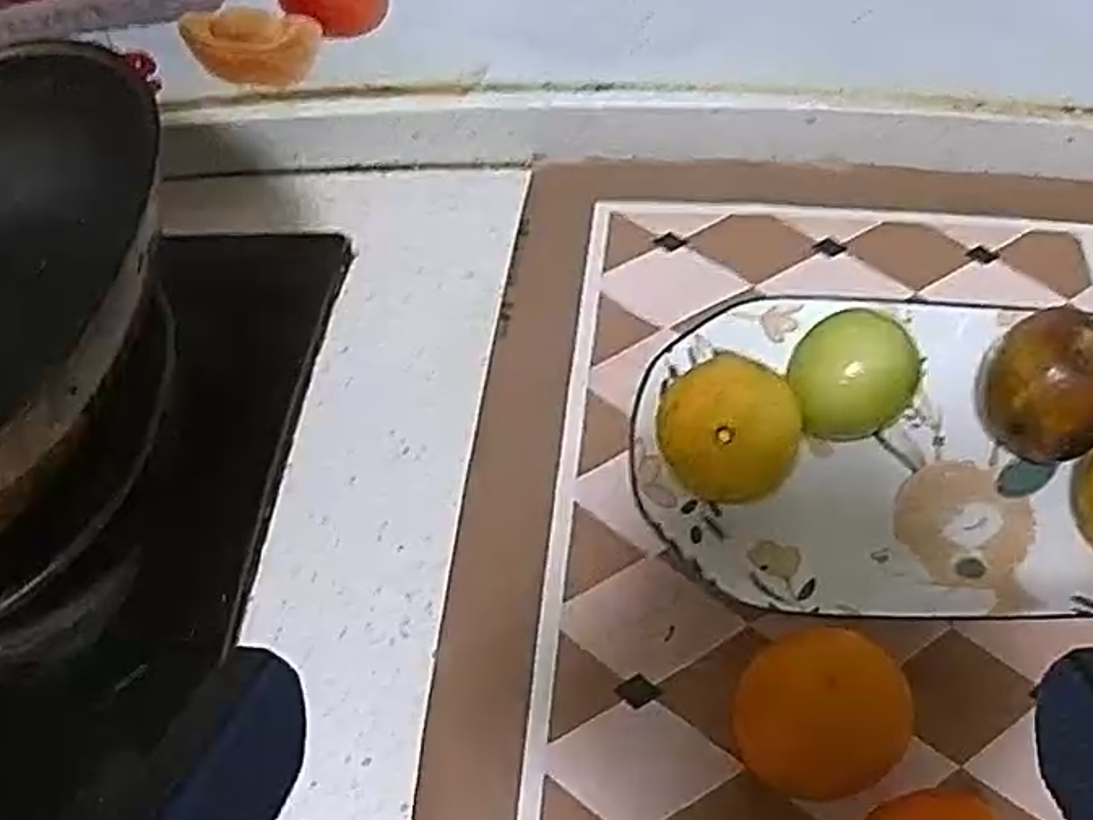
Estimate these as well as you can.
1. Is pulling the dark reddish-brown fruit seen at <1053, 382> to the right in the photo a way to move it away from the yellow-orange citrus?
Yes.
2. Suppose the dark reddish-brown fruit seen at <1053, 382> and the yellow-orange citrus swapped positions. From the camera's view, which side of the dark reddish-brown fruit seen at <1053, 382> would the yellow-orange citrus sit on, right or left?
Right.
